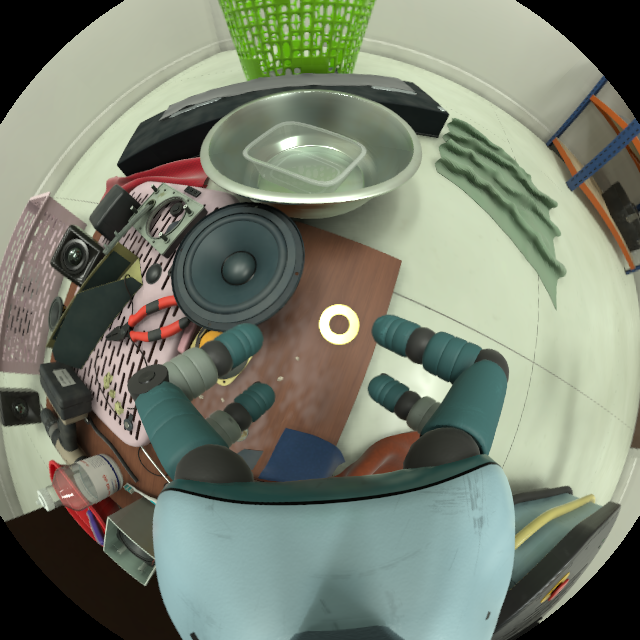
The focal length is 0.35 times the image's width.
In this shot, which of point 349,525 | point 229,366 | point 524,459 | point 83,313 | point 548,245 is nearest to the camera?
point 349,525

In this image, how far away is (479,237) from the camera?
1.094 feet

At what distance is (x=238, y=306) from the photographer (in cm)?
21.0

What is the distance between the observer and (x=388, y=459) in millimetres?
253

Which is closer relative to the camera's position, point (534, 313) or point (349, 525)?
point (349, 525)

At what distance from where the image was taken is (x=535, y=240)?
32.3 centimetres

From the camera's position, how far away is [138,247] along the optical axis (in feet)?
0.897

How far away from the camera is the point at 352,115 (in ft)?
0.968

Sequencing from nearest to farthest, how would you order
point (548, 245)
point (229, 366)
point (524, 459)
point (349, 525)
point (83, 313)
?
1. point (349, 525)
2. point (229, 366)
3. point (83, 313)
4. point (524, 459)
5. point (548, 245)

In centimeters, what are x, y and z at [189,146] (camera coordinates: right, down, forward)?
(-27.0, -35.9, 31.4)

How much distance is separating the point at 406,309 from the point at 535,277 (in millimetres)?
358

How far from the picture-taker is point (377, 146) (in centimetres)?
31.0

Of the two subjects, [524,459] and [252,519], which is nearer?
[252,519]

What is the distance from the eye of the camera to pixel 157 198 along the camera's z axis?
10.85 inches

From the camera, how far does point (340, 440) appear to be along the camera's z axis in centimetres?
26.7

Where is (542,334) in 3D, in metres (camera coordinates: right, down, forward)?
(0.459, 0.030, 0.304)

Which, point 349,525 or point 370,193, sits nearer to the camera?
point 349,525

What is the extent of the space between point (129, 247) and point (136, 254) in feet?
0.093

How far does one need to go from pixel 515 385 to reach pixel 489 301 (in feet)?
0.530

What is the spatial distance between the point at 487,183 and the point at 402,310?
14.87 inches

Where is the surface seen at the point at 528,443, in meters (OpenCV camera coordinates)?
(0.415, 0.246, 0.262)

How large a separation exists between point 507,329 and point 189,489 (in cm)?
44.8

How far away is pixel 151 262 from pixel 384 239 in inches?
14.18
